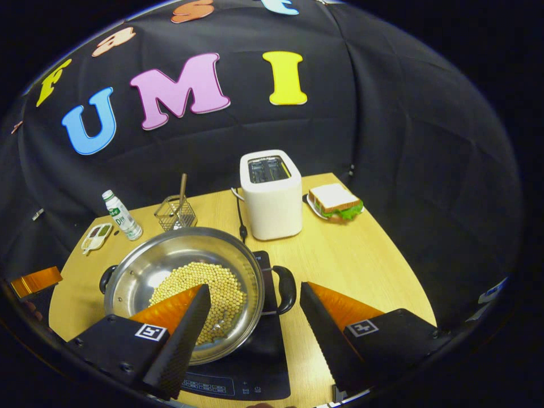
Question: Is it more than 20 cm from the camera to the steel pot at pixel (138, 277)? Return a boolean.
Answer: true

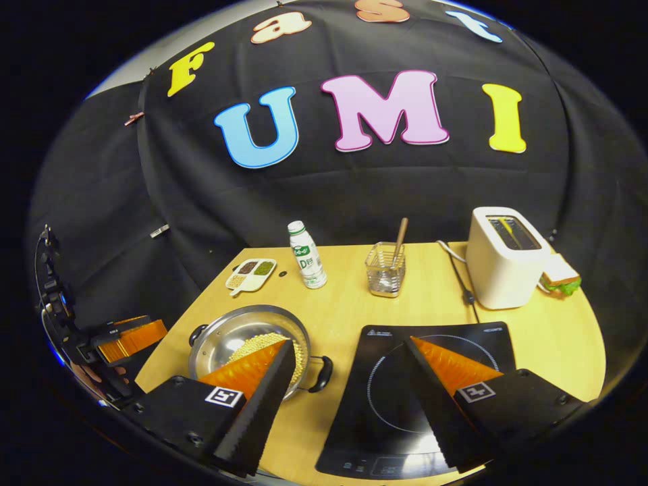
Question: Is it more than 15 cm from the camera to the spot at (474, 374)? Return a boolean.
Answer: false

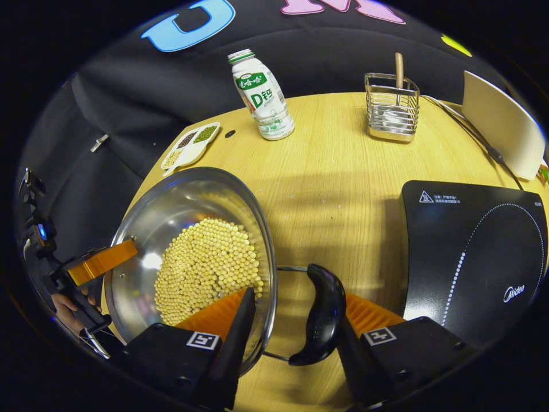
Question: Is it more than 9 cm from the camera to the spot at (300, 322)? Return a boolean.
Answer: true

